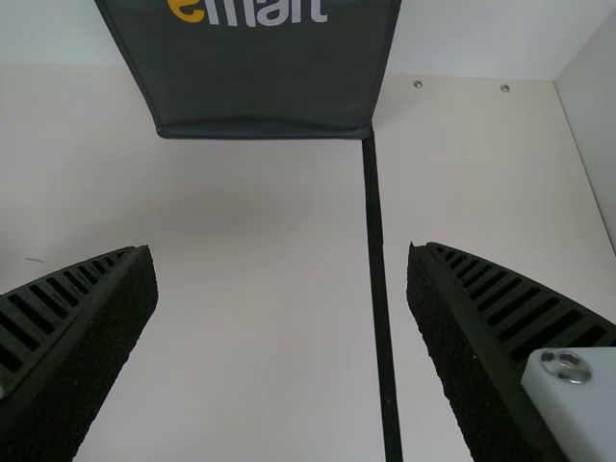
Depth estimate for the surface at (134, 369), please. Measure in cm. About 39.8 cm
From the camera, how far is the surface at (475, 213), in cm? About 49.7 cm
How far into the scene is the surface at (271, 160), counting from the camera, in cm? About 51.8 cm
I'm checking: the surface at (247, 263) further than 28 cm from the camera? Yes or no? Yes
